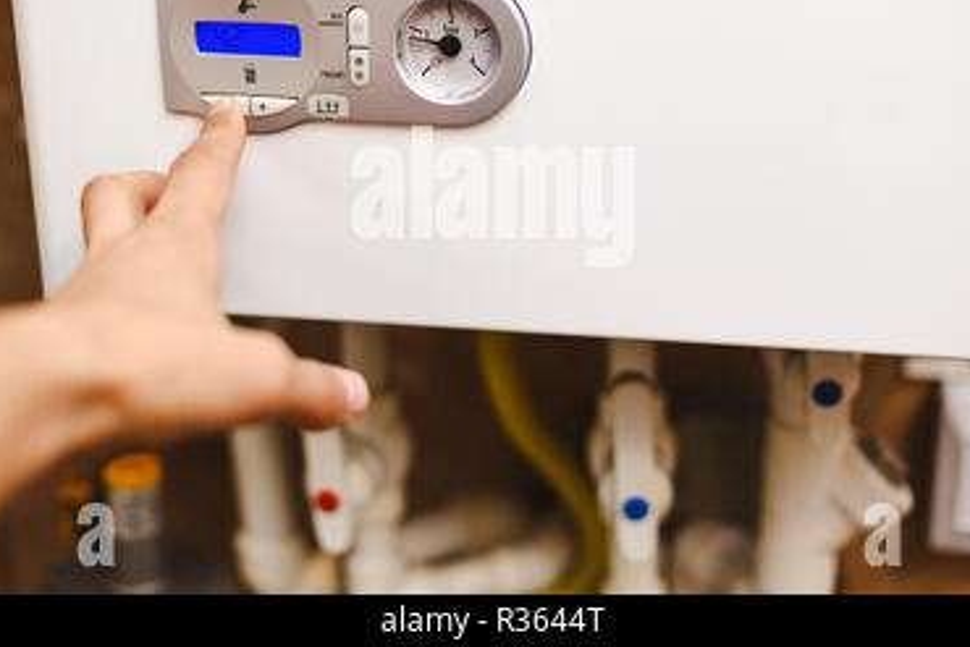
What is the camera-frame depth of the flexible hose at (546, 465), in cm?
78.4
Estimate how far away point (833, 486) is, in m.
0.725
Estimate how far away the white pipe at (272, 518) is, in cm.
79.4
